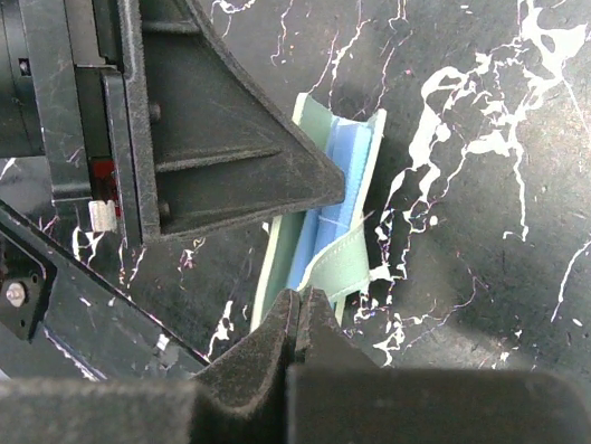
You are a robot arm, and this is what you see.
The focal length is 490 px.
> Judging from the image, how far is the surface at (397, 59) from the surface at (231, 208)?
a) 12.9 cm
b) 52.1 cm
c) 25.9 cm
a)
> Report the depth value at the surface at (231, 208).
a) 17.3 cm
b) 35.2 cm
a)
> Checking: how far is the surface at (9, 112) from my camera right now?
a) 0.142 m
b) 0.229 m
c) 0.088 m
a)
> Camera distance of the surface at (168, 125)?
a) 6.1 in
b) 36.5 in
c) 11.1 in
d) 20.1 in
a)
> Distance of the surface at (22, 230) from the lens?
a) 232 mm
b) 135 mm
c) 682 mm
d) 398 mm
d)
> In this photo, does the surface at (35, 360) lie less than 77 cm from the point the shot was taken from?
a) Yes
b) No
a)
